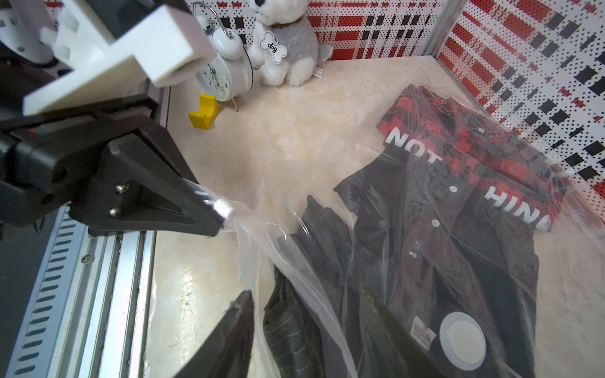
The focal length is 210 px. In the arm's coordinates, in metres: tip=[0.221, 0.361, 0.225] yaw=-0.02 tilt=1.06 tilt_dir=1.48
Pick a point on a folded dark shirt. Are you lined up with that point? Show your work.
Folded dark shirt: at (425, 245)
Where the gripper would land if it went straight down: (284, 328)
Offset right in the image ≈ 0.196 m
Offset up in the image ≈ 0.096 m
Image right, in the arm's axes = (cos(yaw), sin(yaw)) = (cos(-0.02), sin(-0.02)) = (1.000, -0.020)
Image up, in the arm's axes = (-sin(yaw), cos(yaw)) = (0.020, 1.000)
Move = offset right × image right + offset up × image up = 0.196 × (1.000, -0.020) + 0.096 × (0.020, 1.000) = (0.198, 0.092) m
Target = tip + move = (0.221, 0.361) + (0.198, 0.092) = (0.419, 0.453) m
Distance to move = √(0.198² + 0.092²) = 0.218 m
Lined up (within 0.02 m)? 0.218 ≥ 0.02, so no
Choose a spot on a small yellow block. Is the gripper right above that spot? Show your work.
Small yellow block: at (203, 111)
Where the gripper would land if it went straight down: (284, 328)
Offset right in the image ≈ -0.183 m
Offset up in the image ≈ 0.340 m
Image right, in the arm's axes = (cos(yaw), sin(yaw)) = (cos(-0.02), sin(-0.02)) = (1.000, -0.020)
Image up, in the arm's axes = (-sin(yaw), cos(yaw)) = (0.020, 1.000)
Move = offset right × image right + offset up × image up = -0.183 × (1.000, -0.020) + 0.340 × (0.020, 1.000) = (-0.176, 0.344) m
Target = tip + move = (0.221, 0.361) + (-0.176, 0.344) = (0.045, 0.705) m
Distance to move = √((-0.176)² + 0.344²) = 0.386 m
Lined up (within 0.02 m)? 0.386 ≥ 0.02, so no
